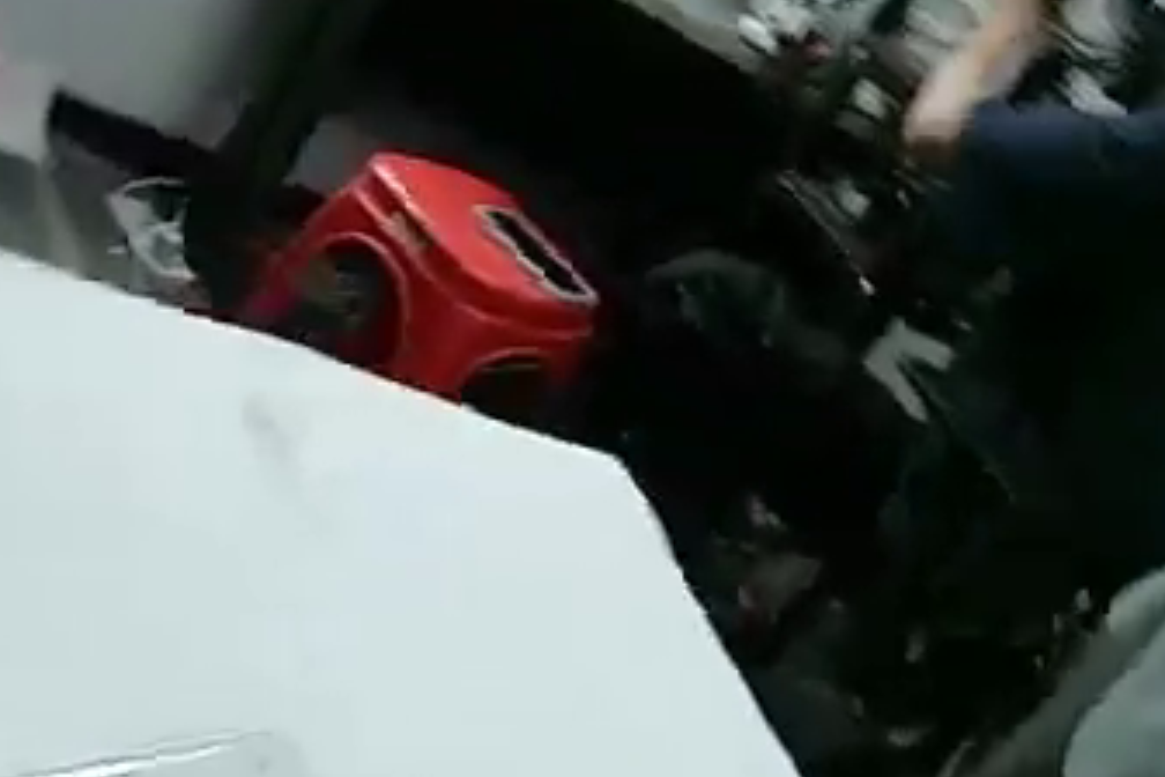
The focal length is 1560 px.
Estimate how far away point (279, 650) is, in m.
0.44
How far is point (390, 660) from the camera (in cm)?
46.2
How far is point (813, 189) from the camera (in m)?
1.83
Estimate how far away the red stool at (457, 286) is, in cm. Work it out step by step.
Physical size ≈ 34.7 cm
Endpoints: (307, 229), (589, 337)
Size in the image = √((589 − 307)² + (337 − 229)²) = 302 px
Depth = focal length × physical size ÷ size in the image = 1560 × 34.7 ÷ 302 = 179.2 cm
